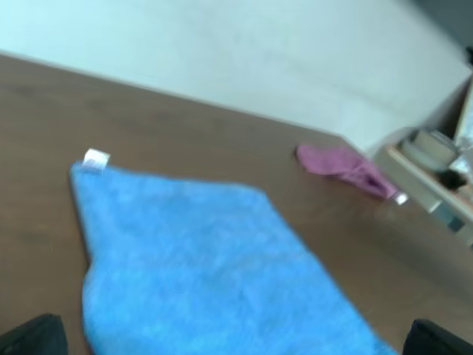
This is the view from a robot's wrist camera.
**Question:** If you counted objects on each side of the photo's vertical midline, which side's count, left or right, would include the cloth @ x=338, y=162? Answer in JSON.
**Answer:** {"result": "right"}

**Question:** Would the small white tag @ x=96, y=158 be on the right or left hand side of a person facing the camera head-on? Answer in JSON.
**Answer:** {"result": "right"}

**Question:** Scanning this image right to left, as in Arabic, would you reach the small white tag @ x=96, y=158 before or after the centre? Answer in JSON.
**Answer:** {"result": "after"}

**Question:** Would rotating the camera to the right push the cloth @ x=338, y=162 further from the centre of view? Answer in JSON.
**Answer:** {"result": "no"}

